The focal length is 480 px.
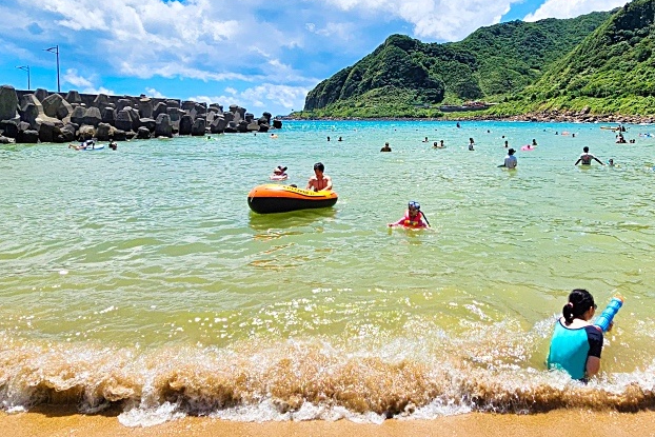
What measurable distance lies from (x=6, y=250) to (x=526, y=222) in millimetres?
10761

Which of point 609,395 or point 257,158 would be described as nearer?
point 609,395

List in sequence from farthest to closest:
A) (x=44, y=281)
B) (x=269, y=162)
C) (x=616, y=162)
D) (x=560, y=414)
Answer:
(x=269, y=162)
(x=616, y=162)
(x=44, y=281)
(x=560, y=414)

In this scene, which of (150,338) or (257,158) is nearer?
(150,338)

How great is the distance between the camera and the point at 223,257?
371 inches

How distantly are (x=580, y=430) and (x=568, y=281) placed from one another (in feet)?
11.5

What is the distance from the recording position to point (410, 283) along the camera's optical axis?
7487 millimetres

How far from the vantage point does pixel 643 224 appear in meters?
10.3

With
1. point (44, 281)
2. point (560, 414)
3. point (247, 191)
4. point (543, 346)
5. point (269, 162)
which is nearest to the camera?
point (560, 414)

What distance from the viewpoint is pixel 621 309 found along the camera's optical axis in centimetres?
605

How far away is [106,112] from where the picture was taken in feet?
183

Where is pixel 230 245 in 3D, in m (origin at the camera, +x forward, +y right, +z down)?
(10.26, -1.81, 0.46)

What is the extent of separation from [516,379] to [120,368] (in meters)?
3.89

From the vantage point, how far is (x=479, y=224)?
11.2 meters

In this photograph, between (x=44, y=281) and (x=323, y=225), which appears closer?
(x=44, y=281)

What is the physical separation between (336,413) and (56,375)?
277cm

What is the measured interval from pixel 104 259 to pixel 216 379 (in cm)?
530

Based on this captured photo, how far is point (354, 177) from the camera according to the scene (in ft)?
73.7

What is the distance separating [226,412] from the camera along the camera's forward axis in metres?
4.81

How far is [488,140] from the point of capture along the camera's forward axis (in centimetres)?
5371

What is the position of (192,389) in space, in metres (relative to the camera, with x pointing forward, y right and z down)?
(5.01, -1.17, 1.53)

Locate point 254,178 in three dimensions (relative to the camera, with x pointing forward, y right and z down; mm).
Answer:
(22402, -3021, -1951)

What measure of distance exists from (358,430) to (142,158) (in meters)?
31.3
